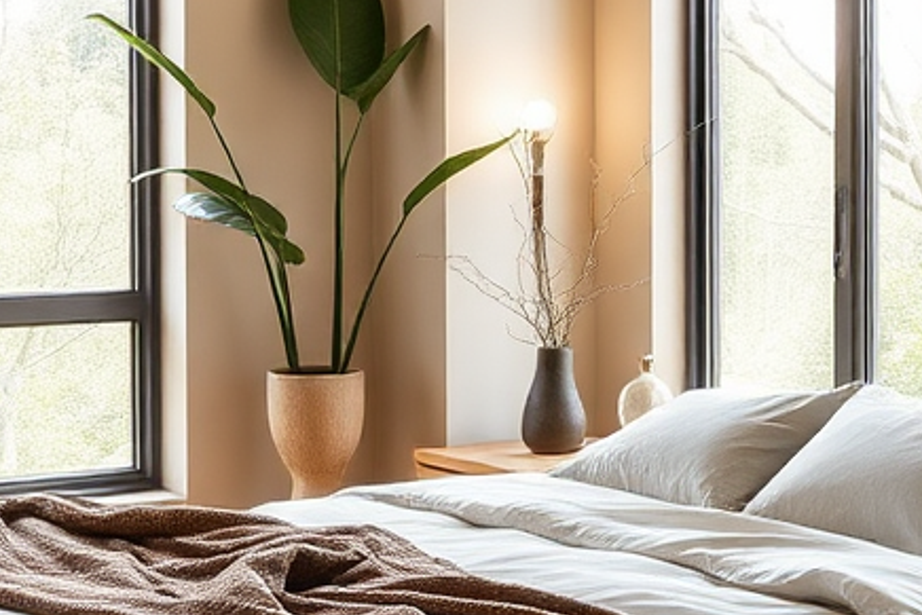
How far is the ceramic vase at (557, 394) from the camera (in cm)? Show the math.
Endpoints: (553, 345), (553, 455)
Real span: about 28.2 cm
Apparent span = 455 - 345 = 110 px
Focal length: about 2150 px
Depth = focal length * real span / apparent span = 2150 * 28.2 / 110 = 551.2 cm
